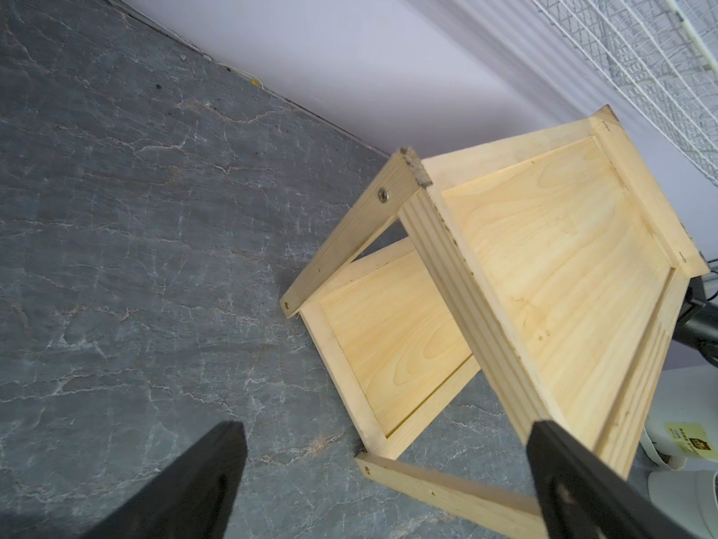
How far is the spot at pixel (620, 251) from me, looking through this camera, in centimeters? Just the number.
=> 25.5
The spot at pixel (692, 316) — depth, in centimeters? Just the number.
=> 32.8
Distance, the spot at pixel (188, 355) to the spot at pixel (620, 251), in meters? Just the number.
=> 0.389
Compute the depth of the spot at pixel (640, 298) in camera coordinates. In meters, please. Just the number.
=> 0.245
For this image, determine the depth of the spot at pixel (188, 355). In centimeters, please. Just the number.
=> 26.9
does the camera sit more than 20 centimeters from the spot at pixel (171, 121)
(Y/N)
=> Y.
